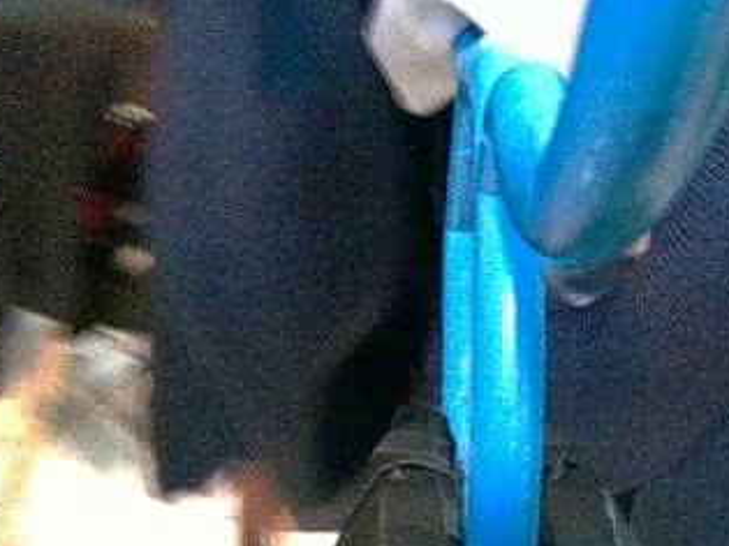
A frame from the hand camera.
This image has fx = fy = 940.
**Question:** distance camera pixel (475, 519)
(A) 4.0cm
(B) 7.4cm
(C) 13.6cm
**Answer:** (B)

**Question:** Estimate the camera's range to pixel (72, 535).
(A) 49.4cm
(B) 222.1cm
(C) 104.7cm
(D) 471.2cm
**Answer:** (C)

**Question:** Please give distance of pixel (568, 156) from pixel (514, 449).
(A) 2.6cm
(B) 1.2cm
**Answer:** (A)

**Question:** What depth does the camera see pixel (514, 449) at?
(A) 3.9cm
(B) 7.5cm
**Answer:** (B)

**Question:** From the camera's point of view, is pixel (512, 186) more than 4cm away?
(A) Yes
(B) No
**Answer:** (A)

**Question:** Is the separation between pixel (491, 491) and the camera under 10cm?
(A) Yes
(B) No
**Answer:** (A)

